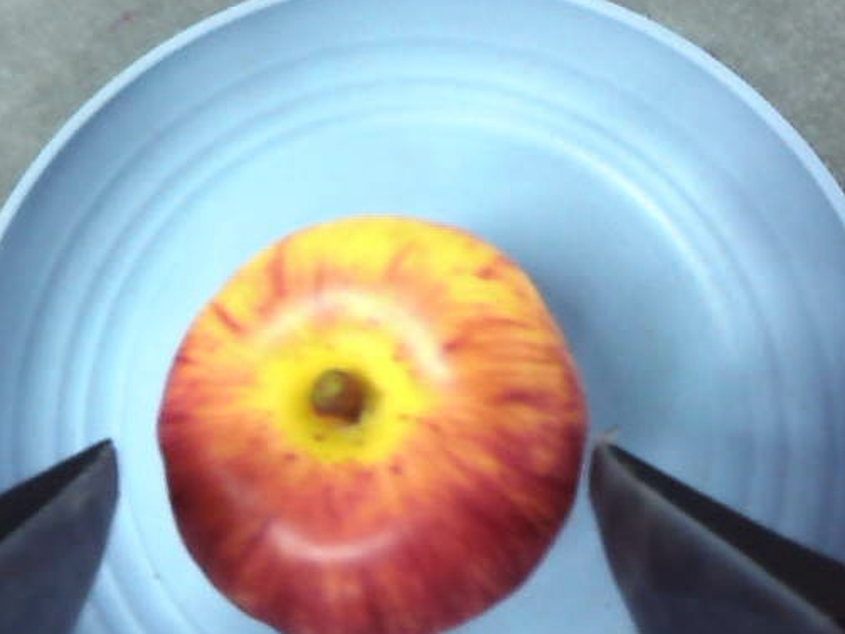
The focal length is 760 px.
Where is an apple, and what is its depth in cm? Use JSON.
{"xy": [374, 426], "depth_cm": 10.9}
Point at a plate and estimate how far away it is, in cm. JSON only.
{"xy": [687, 199], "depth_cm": 17.6}
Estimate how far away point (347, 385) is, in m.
0.109
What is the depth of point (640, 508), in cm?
11.4
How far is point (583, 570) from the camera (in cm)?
16.7
